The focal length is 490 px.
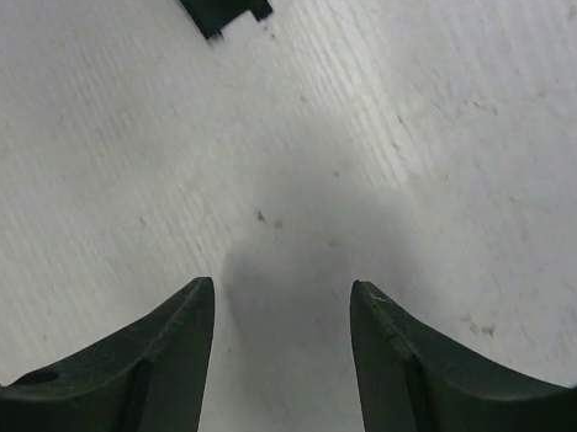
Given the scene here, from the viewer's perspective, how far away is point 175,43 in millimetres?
158

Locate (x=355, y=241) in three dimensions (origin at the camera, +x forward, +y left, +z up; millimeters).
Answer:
(161, -22, -9)

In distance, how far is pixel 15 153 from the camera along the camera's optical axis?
6.55 inches

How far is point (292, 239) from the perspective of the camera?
16.2 cm

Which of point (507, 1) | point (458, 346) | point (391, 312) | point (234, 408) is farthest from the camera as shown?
point (234, 408)

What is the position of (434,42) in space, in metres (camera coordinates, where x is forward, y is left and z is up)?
(0.153, -0.046, 0.054)

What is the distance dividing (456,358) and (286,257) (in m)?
0.08

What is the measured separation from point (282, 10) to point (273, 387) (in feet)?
0.41

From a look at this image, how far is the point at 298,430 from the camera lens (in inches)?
6.67

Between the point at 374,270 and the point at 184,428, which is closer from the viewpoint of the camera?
the point at 184,428

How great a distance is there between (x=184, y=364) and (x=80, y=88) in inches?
4.11

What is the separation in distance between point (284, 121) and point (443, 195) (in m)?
0.06

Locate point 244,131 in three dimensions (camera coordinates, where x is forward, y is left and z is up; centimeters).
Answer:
(16.0, 1.4, 2.8)

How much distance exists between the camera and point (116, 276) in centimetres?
16.8

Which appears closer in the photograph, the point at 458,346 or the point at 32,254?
the point at 458,346

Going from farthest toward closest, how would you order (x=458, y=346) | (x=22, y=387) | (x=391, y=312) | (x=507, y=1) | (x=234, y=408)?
(x=234, y=408) → (x=507, y=1) → (x=391, y=312) → (x=458, y=346) → (x=22, y=387)

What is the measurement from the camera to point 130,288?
16.8 centimetres

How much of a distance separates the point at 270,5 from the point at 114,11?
5.1 cm

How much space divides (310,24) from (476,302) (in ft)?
0.35

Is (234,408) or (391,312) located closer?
(391,312)

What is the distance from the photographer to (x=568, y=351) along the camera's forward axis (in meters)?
0.16

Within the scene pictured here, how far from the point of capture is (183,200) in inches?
6.45

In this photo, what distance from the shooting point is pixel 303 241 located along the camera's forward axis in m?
0.16
